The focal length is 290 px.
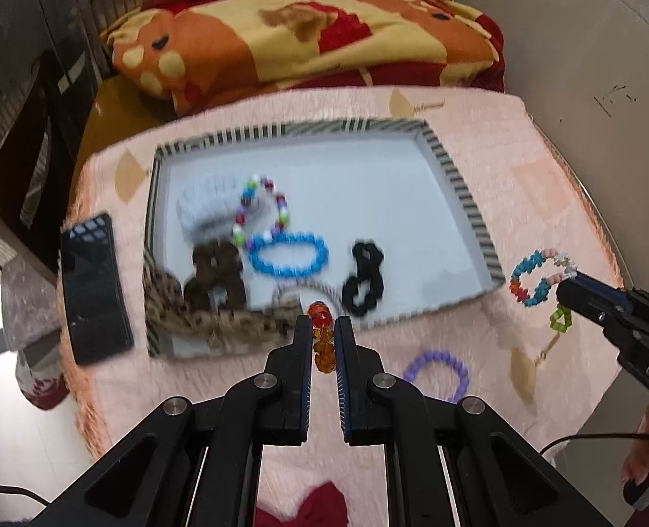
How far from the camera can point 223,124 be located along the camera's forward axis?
0.306 meters

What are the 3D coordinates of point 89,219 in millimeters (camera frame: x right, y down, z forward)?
(-266, -48, 248)

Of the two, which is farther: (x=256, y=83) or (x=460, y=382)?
(x=256, y=83)

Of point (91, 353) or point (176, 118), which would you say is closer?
point (91, 353)

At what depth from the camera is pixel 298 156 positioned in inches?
12.45

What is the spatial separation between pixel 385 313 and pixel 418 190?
152 mm

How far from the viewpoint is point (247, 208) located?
256mm

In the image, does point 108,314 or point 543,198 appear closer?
point 108,314

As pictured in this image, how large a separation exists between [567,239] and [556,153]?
0.796ft

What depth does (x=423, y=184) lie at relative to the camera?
325 mm

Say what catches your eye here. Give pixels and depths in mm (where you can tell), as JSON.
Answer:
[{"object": "red bow", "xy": [301, 523]}, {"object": "phone", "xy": [93, 286], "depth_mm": 225}, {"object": "flower bracelet", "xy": [538, 279]}, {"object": "purple bead bracelet", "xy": [437, 368]}, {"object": "leopard bow", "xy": [211, 321], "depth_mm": 217}, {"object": "brown scrunchie", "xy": [215, 279], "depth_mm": 231}]

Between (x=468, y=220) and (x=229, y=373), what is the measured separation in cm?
28.4

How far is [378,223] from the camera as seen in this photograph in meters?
0.295

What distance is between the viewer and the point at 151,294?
188 mm

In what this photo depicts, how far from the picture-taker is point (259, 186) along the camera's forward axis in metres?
0.267

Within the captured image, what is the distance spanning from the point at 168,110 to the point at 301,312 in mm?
360

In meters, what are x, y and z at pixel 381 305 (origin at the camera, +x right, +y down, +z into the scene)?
(0.052, 0.039, 0.263)

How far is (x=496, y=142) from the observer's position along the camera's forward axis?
1.285 feet
